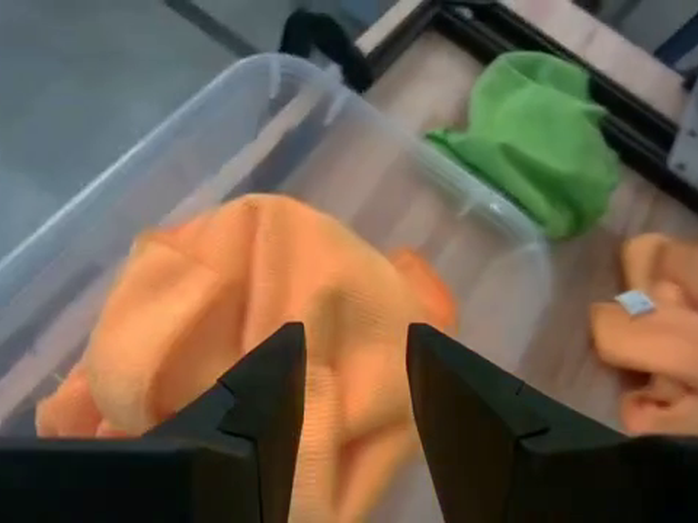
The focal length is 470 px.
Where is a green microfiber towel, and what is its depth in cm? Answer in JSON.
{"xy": [534, 147], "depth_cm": 38.5}
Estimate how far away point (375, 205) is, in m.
0.393
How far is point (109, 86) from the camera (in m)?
1.380
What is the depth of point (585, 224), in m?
0.412
